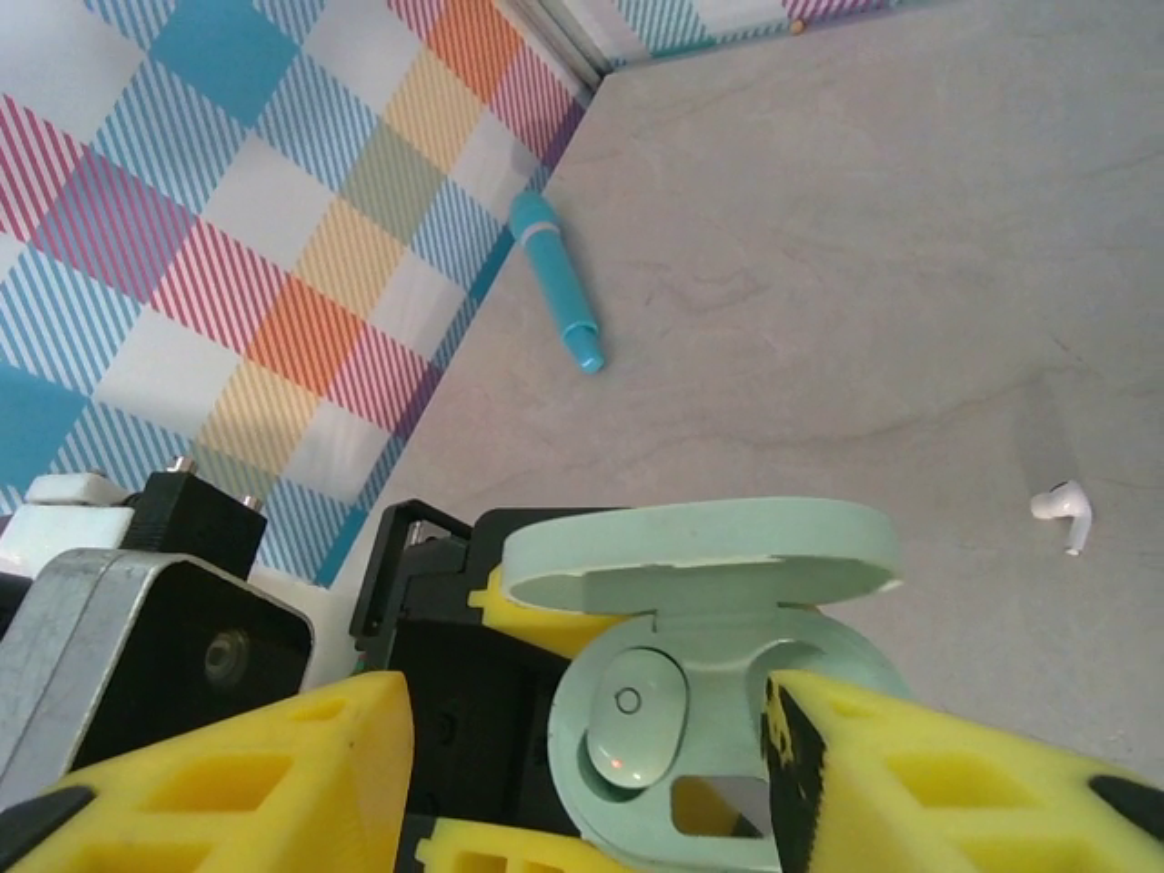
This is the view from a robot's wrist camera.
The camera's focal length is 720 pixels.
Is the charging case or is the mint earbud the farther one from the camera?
mint earbud

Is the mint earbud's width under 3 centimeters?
Yes

